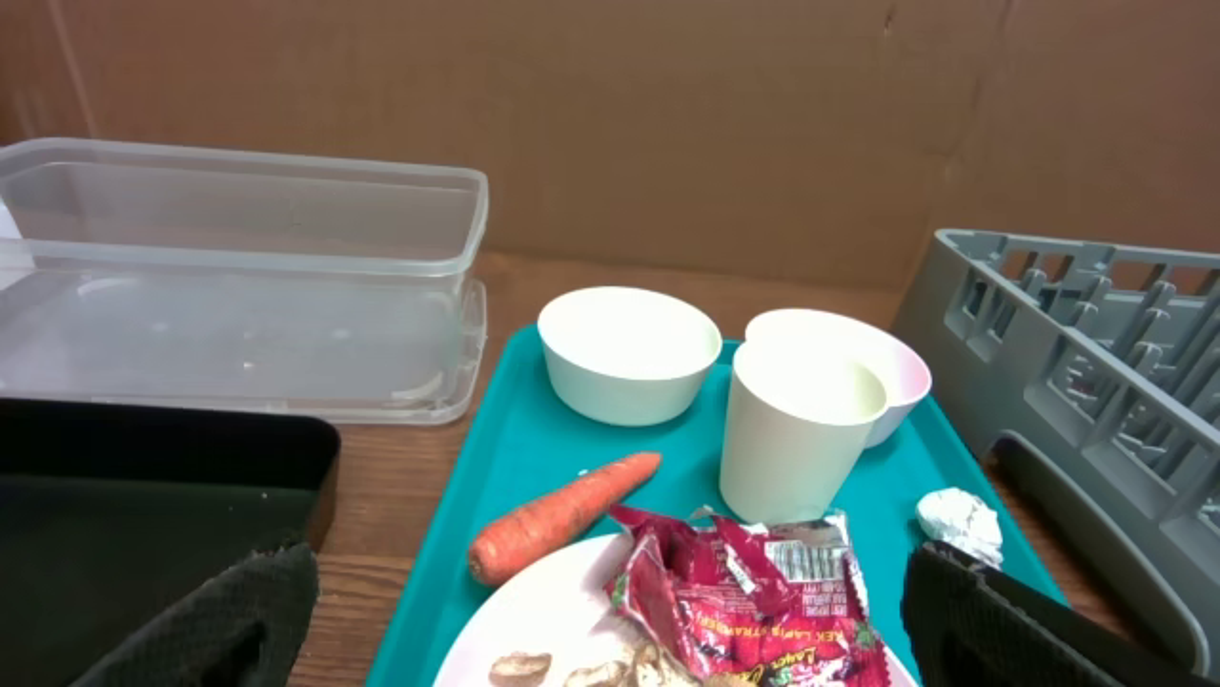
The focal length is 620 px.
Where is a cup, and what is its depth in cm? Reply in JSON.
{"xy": [807, 394], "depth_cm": 33.7}
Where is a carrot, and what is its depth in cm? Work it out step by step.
Location: (557, 516)
Edge pixels: (552, 492), (577, 533)
Span in the image = √((577 - 552)² + (533 - 492)²) = 48 px
Actual span ≈ 2.2 cm
Distance = focal length · actual span / span in the image = 620 · 2.2 / 48 = 28.4 cm
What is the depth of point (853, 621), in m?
0.238
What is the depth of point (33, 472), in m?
0.300
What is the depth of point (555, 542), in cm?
28.0
